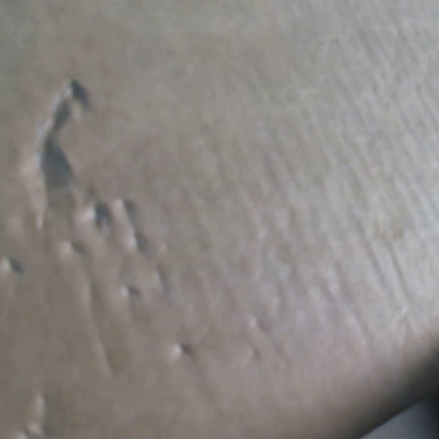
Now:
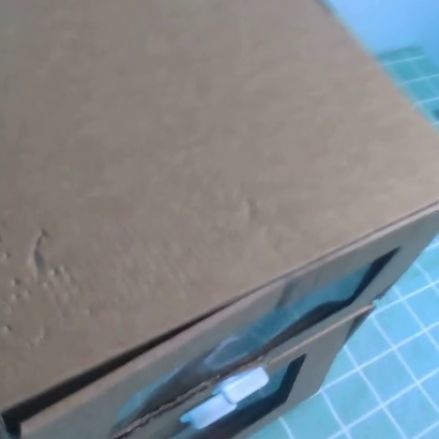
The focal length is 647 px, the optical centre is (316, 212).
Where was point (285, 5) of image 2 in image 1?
out of view
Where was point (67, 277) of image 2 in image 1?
[129, 237]
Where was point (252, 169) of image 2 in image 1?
out of view
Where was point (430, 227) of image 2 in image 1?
out of view
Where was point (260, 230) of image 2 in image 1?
out of view
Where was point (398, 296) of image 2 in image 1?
out of view
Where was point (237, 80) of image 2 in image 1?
out of view
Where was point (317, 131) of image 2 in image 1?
out of view
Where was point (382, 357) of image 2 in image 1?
hidden
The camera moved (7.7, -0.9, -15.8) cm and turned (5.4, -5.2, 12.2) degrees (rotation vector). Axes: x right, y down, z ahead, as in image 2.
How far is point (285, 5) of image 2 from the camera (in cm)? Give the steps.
Same point in image 1: out of view, so can't triangulate
Estimated depth ~ 39.0 cm
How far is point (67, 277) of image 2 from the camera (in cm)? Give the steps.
Same point in image 1: (129, 237)
Lens distortion: small
With the camera's turn undone = (129, 237) rotated by (-5.4, 5.2, -12.2) degrees = (205, 329)
Parallax in x = 205 - 67 = 138 px
Pixels from centre = 205 - 316 = -111 px
Depth = (focal length * move right - pixels from centre * move ahead) / parallax = (647 * 7.7 - (-111) * (-15.8)) / 138 = (4981.9 - 1753.8) / 138 = 3228.1 / 138 = 23.4 cm
